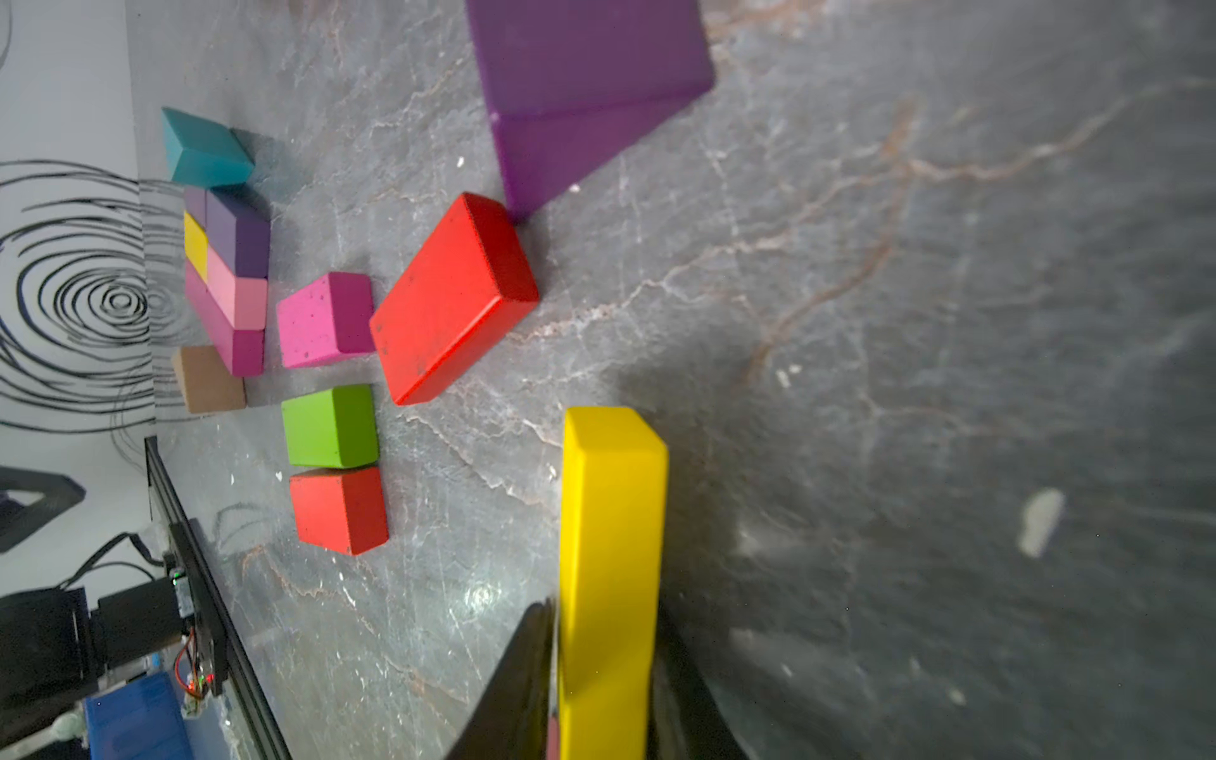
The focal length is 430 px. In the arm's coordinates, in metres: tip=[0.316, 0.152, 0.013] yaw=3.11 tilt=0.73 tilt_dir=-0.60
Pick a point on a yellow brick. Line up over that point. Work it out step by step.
Yellow brick: at (614, 457)
Going straight down, the gripper lands at: (620, 601)
Offset right in the picture ≈ 0.018 m
Offset up in the picture ≈ 0.042 m
Picture right, in the arm's axes = (cos(yaw), sin(yaw)) = (cos(3.11), sin(3.11)) = (-1.000, 0.032)
Picture up, in the arm's axes = (-sin(yaw), cos(yaw)) = (-0.032, -1.000)
Move = offset right × picture right + offset up × picture up = 0.018 × (-1.000, 0.032) + 0.042 × (-0.032, -1.000) = (-0.019, -0.041) m
Target = tip + move = (0.316, 0.152) + (-0.019, -0.041) = (0.297, 0.111) m
Length of the move = √((-0.019)² + (-0.041)²) = 0.045 m
Lined up before moving (within 0.02 m)? 0.045 ≥ 0.02, so no
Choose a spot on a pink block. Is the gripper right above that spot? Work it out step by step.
Pink block: at (323, 312)
Going straight down, the gripper lands at: (620, 601)
Offset right in the picture ≈ -0.124 m
Offset up in the picture ≈ 0.066 m
Picture right, in the arm's axes = (cos(yaw), sin(yaw)) = (cos(3.11), sin(3.11)) = (-1.000, 0.032)
Picture up, in the arm's axes = (-sin(yaw), cos(yaw)) = (-0.032, -1.000)
Move = offset right × picture right + offset up × picture up = -0.124 × (-1.000, 0.032) + 0.066 × (-0.032, -1.000) = (0.122, -0.070) m
Target = tip + move = (0.316, 0.152) + (0.122, -0.070) = (0.438, 0.082) m
Length of the move = √(0.122² + (-0.070)²) = 0.141 m
Lined up (within 0.02 m)? 0.141 ≥ 0.02, so no
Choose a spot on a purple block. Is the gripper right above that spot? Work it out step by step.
Purple block: at (589, 69)
Going straight down, the gripper lands at: (620, 601)
Offset right in the picture ≈ 0.004 m
Offset up in the picture ≈ 0.104 m
Picture right, in the arm's axes = (cos(yaw), sin(yaw)) = (cos(3.11), sin(3.11)) = (-1.000, 0.032)
Picture up, in the arm's axes = (-sin(yaw), cos(yaw)) = (-0.032, -1.000)
Move = offset right × picture right + offset up × picture up = 0.004 × (-1.000, 0.032) + 0.104 × (-0.032, -1.000) = (-0.007, -0.104) m
Target = tip + move = (0.316, 0.152) + (-0.007, -0.104) = (0.309, 0.048) m
Length of the move = √((-0.007)² + (-0.104)²) = 0.104 m
Lined up (within 0.02 m)? 0.104 ≥ 0.02, so no
